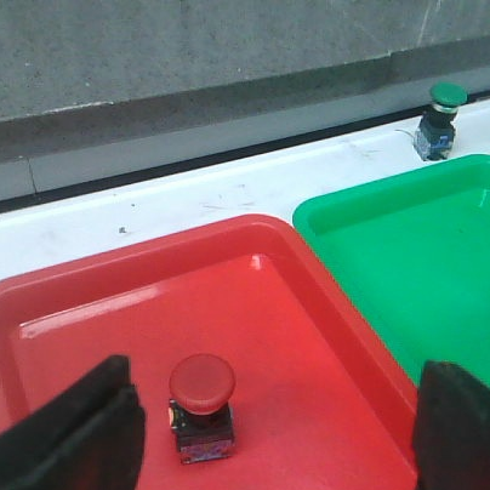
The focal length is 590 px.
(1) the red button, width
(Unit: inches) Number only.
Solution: 1.4
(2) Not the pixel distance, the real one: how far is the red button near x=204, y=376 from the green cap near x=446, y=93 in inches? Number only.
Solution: 16.7
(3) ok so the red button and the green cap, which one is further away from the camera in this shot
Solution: green cap
